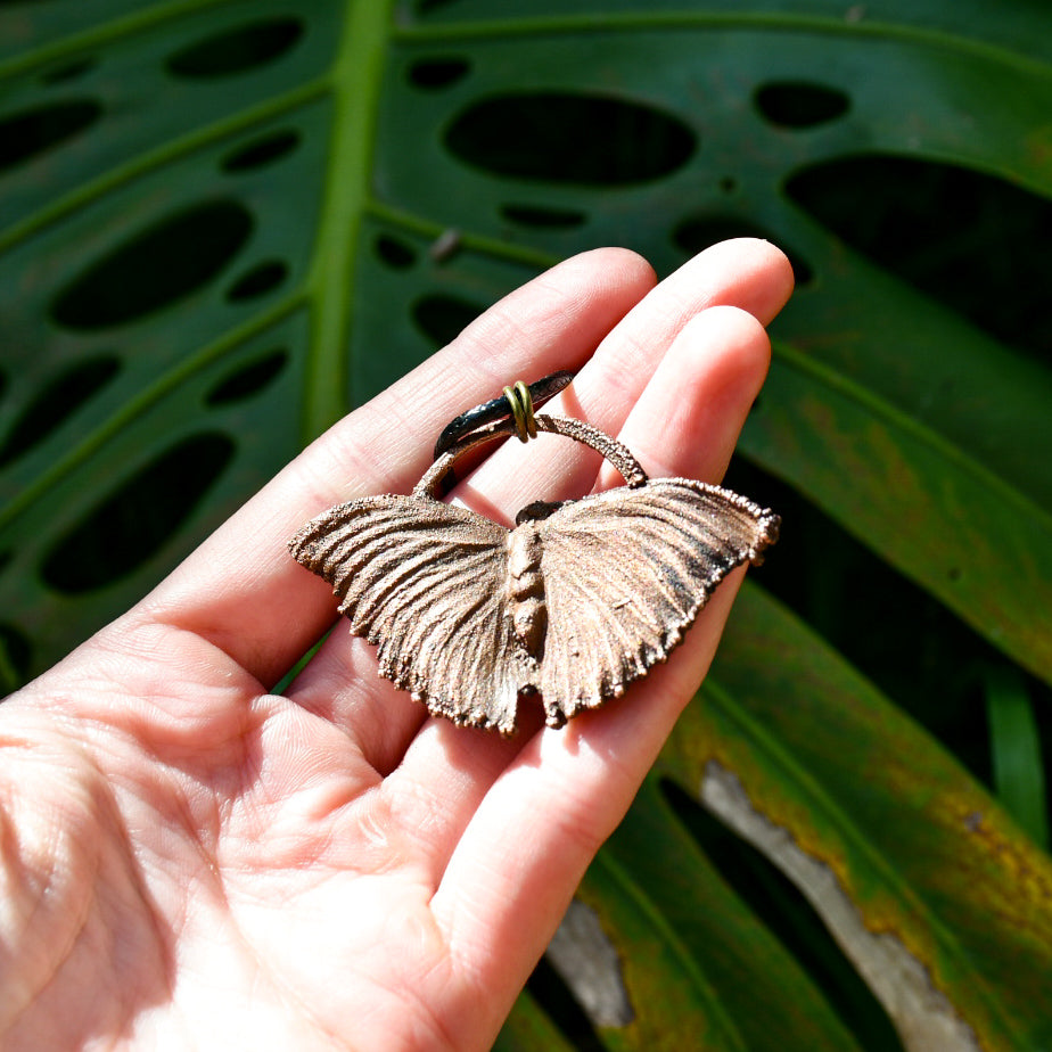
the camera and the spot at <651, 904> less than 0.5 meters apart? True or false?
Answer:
true
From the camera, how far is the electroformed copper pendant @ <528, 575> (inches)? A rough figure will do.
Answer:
8 inches
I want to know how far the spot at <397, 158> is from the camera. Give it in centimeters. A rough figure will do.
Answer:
24 centimeters
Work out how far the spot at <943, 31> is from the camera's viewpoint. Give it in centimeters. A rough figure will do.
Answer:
23 centimeters
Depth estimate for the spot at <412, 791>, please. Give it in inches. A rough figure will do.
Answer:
8 inches
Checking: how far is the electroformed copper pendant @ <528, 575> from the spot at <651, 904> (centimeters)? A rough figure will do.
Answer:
5 centimeters
